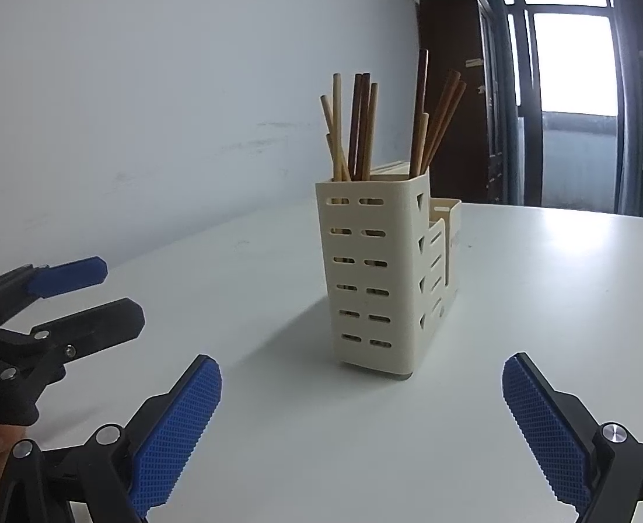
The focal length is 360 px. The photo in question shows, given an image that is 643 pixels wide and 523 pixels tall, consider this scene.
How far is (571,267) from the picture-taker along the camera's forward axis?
414 millimetres

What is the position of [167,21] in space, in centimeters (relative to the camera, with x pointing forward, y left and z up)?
(71.2, 42.3, 61.1)

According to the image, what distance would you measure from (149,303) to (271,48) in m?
0.920

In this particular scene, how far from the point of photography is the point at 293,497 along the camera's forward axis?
178 millimetres

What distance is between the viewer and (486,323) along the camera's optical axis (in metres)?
0.328

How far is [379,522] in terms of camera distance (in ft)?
0.509

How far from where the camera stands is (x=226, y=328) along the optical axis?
388 millimetres

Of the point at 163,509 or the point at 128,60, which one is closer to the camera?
the point at 163,509

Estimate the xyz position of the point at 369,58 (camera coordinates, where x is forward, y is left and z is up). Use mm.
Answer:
(1477, -198, 951)

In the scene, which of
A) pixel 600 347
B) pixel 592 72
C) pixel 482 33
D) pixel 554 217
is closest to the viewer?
pixel 600 347

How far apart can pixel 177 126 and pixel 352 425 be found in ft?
2.764

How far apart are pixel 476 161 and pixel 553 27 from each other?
1.649 m

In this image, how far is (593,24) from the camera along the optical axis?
1.771 m

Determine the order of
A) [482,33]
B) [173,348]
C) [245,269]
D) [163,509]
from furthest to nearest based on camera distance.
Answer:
1. [482,33]
2. [245,269]
3. [173,348]
4. [163,509]

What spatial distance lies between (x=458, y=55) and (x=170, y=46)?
1713 mm

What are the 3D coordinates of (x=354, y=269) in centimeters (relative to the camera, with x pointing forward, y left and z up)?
(25.3, -2.3, -0.6)

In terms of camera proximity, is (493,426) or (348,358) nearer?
(493,426)

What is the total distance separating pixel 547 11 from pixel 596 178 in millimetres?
1510

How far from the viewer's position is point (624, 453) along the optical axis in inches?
1.78

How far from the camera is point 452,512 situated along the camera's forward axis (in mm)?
151

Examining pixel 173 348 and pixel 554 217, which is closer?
pixel 173 348

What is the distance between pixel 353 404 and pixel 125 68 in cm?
85.5

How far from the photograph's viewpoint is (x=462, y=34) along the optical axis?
5.570 ft
